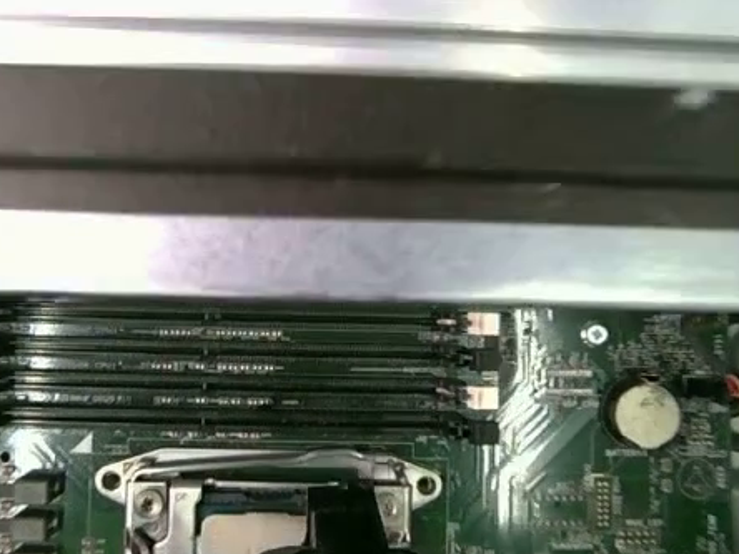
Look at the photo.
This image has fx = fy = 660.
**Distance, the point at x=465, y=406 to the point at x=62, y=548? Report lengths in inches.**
about 5 inches

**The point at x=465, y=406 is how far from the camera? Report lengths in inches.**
about 8 inches

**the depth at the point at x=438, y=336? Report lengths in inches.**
about 8 inches

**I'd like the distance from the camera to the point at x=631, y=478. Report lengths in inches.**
about 8 inches

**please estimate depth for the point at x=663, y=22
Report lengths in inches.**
about 10 inches

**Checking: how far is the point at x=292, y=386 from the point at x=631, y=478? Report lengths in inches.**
about 4 inches

